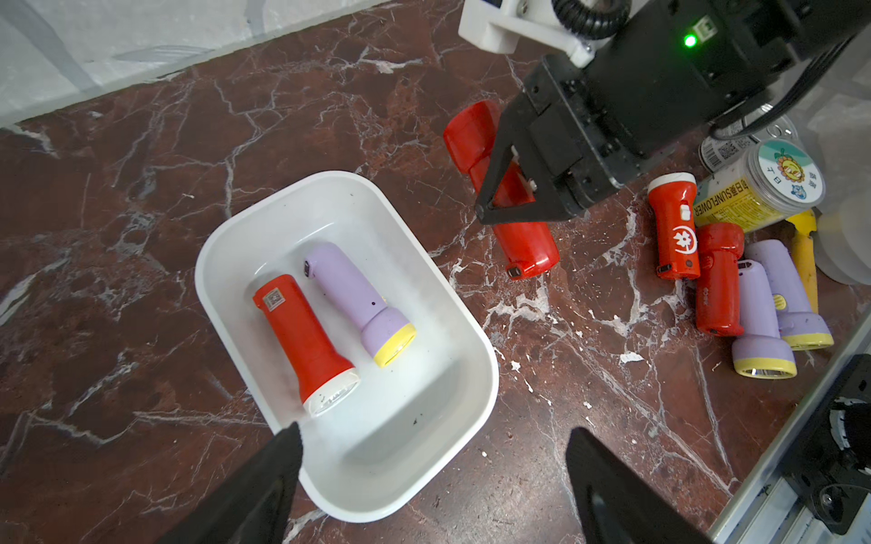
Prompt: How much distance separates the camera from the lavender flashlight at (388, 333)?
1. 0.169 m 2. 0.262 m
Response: 2. 0.262 m

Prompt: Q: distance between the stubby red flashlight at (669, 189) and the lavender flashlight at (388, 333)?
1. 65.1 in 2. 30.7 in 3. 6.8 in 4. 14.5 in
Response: 4. 14.5 in

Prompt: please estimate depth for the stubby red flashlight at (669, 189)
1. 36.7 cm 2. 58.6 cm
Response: 1. 36.7 cm

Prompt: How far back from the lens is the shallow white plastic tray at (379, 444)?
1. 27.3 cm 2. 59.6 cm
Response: 1. 27.3 cm

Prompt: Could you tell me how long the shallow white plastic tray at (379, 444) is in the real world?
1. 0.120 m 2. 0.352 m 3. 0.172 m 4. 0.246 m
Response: 4. 0.246 m

